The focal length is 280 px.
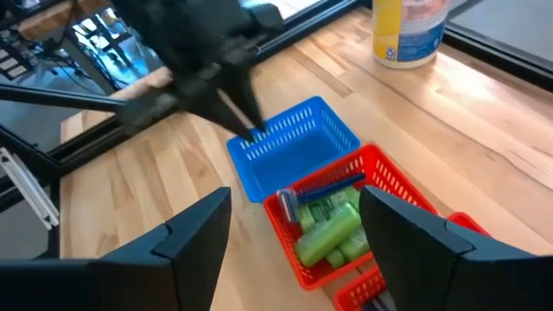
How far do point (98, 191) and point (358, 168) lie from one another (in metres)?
0.445

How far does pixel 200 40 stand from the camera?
22.9 centimetres

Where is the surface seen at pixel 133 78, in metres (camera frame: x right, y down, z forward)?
(-1.122, -0.607, 2.223)

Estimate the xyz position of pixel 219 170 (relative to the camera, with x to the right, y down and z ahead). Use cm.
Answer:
(-8.8, 2.6, 45.5)

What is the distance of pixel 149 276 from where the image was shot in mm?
50

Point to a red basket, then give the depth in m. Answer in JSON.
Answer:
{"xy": [297, 264], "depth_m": 0.286}

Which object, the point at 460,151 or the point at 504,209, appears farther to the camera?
the point at 460,151

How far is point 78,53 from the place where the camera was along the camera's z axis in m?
1.340

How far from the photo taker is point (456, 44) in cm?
47.1

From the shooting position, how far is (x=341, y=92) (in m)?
0.485

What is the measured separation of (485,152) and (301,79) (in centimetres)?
31.2

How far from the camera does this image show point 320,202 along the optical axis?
345mm

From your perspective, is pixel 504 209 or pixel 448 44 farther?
pixel 448 44

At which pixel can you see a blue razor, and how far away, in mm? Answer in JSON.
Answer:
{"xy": [323, 191], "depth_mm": 346}

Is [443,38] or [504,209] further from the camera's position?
[443,38]

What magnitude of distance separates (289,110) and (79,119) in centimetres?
52.4

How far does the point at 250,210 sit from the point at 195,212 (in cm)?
32.2

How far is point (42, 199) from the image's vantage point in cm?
47.9

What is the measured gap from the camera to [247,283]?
13.38 inches
